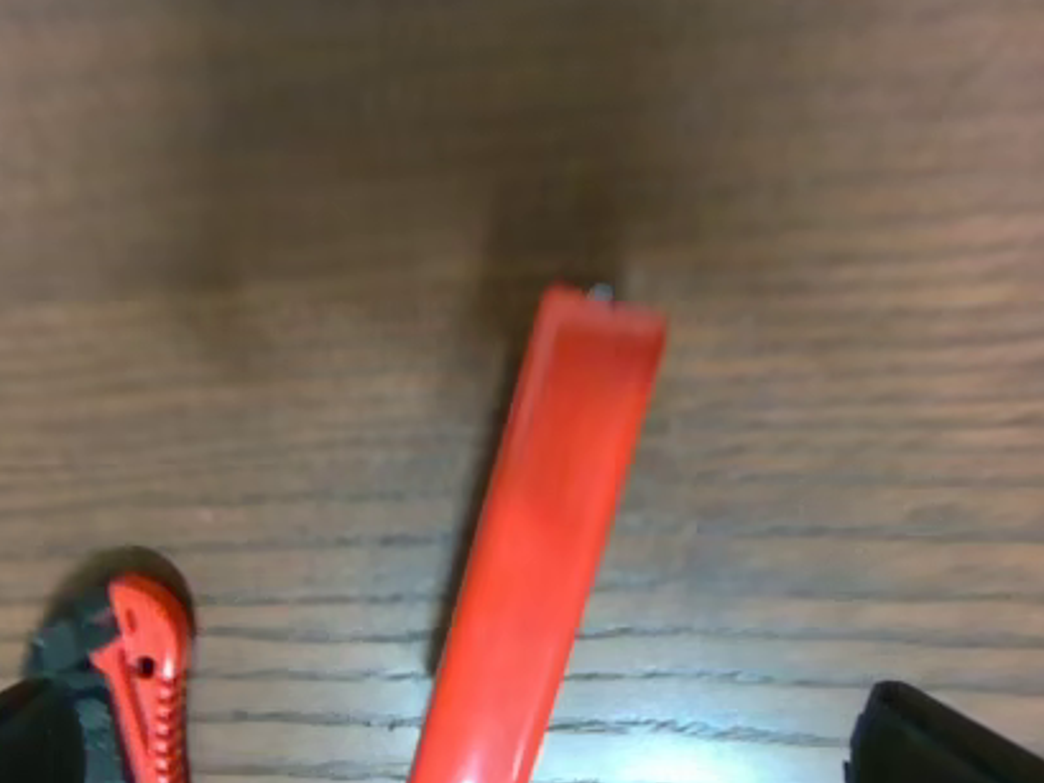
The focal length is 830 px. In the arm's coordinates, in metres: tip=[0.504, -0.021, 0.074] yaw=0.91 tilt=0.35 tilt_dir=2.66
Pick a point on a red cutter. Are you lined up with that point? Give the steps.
Red cutter: at (113, 636)
Going straight down, the gripper lands at: (470, 605)
Error right in the image ≈ -0.075 m
Error up in the image ≈ -0.018 m
Image right, in the arm's axes = (cos(yaw), sin(yaw)) = (cos(0.91), sin(0.91)) = (0.614, 0.790)
Image up, in the arm's axes = (-sin(yaw), cos(yaw)) = (-0.790, 0.614)
Move = error right × image right + error up × image up = -0.075 × (0.614, 0.790) + (-0.018) × (-0.790, 0.614) = (-0.032, -0.070) m
New position = tip + move = (0.504, -0.021) + (-0.032, -0.070) = (0.472, -0.091) m
Distance to move = √((-0.032)² + (-0.070)²) = 0.077 m
Lined up (within 0.02 m)? 0.077 ≥ 0.02, so no
